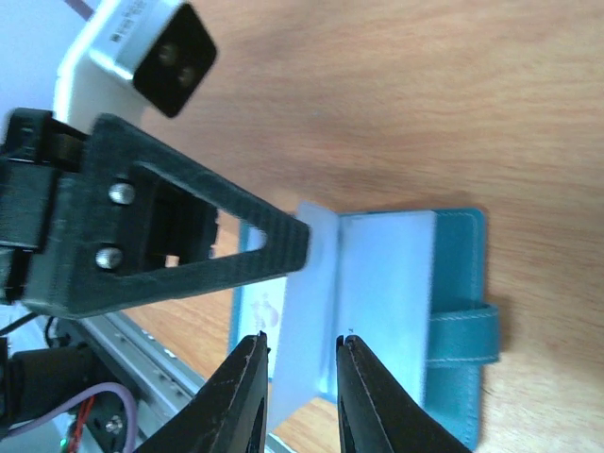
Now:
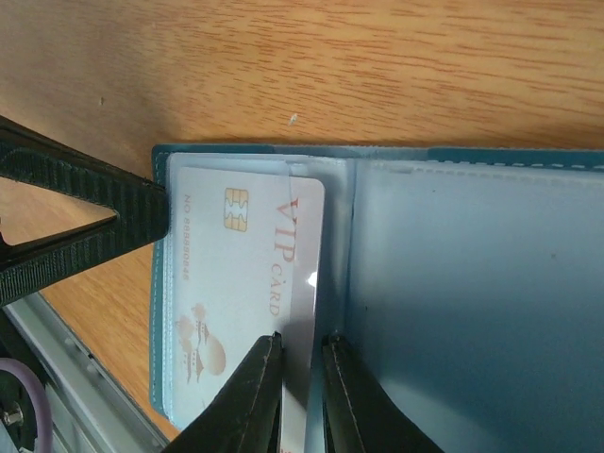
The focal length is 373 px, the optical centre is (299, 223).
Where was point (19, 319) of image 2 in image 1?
[126, 359]
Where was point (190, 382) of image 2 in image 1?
hidden
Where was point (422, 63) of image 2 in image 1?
[363, 180]
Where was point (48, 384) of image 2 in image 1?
[142, 400]
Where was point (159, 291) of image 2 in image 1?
[242, 300]
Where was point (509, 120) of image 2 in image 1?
[392, 198]
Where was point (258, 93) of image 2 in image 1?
[298, 196]
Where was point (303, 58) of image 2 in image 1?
[318, 181]
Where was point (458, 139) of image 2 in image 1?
[377, 207]
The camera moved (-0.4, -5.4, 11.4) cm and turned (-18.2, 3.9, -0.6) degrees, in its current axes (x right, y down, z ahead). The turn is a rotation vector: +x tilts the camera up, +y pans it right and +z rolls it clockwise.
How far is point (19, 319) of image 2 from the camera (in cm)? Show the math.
Match in image 1: (126, 359)
Lens distortion: small
With the camera's turn undone = (126, 359) rotated by (18.2, -3.9, 0.6) degrees = (105, 235)
Shift in x = 105 - 19 = 86 px
Pixels from centre = 105 - 299 = -194 px
Depth = (focal length * move right - pixels from centre * move ahead) / shift = (373 * (-0.4) - (-194) * 11.4) / 86 = (-149.2 - (-2211.6)) / 86 = 2062.4 / 86 = 24.0 cm
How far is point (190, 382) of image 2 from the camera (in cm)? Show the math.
Match in image 1: hidden, so can't triangulate
Depth: about 12.3 cm
